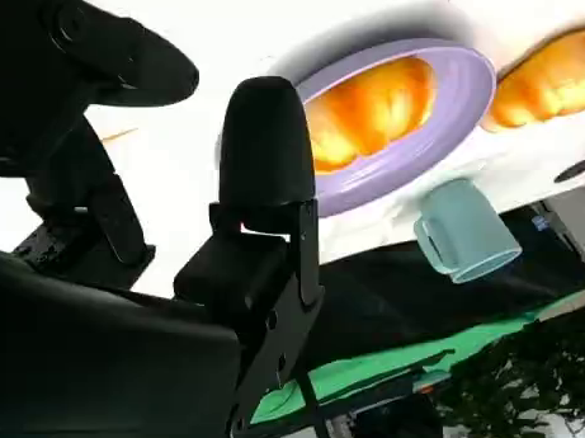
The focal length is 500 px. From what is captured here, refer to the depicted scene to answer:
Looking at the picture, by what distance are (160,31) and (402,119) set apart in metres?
0.14

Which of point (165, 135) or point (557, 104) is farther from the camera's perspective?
point (557, 104)

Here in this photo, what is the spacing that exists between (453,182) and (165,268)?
1.057 feet

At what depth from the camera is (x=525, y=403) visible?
416.4cm

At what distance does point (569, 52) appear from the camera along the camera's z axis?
364 mm

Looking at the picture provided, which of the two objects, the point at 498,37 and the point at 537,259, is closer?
the point at 498,37

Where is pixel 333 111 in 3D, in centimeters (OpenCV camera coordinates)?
(2.3, -6.1, 28.4)

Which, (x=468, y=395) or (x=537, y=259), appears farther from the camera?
(x=468, y=395)

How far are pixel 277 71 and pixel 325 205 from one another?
174 millimetres

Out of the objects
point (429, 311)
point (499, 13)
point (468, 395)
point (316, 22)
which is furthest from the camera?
point (468, 395)

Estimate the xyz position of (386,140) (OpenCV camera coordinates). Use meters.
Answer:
(0.055, -0.046, 0.298)

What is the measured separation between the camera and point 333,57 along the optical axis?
0.29 meters

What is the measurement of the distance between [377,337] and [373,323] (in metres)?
0.03

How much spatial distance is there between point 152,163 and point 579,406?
4.62 meters

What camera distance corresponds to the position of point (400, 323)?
41.91 inches

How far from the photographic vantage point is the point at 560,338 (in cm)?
401.9

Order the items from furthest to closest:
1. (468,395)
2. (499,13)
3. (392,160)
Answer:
1. (468,395)
2. (392,160)
3. (499,13)

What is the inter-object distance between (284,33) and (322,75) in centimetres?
3.3

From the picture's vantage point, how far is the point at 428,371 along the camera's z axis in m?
1.45

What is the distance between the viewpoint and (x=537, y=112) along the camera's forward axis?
0.38 m

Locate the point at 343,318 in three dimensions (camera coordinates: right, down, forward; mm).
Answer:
(104, 206, 1049)

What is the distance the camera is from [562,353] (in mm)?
4003

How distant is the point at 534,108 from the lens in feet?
1.26
